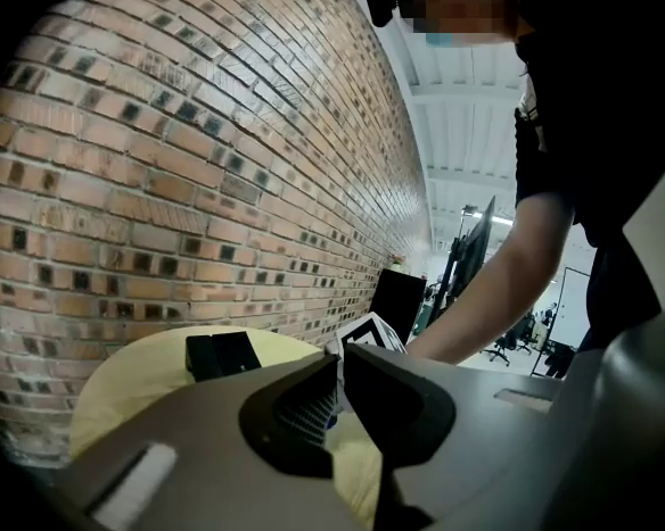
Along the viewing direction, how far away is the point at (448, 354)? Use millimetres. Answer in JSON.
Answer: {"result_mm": 221}
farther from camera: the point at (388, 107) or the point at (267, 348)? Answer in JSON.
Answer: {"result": "point at (388, 107)"}
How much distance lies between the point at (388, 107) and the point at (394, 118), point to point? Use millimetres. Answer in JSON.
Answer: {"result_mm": 130}
